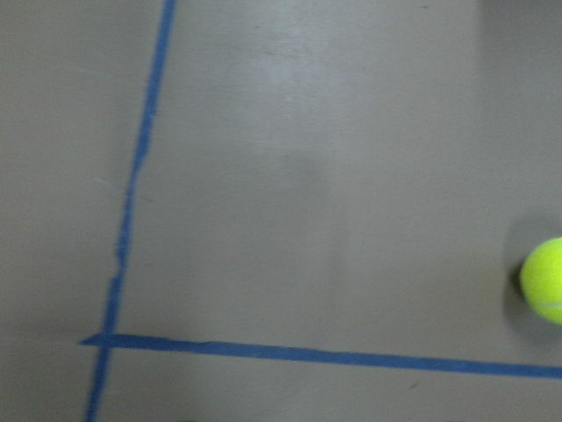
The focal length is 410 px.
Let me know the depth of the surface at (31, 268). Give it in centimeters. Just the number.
30.3
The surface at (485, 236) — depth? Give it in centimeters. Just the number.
35.2
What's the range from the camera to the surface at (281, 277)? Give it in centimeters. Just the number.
32.6
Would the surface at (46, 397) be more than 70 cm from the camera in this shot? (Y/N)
N
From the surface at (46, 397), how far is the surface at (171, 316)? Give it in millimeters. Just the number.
104
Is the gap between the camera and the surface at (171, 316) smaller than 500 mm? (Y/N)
Y
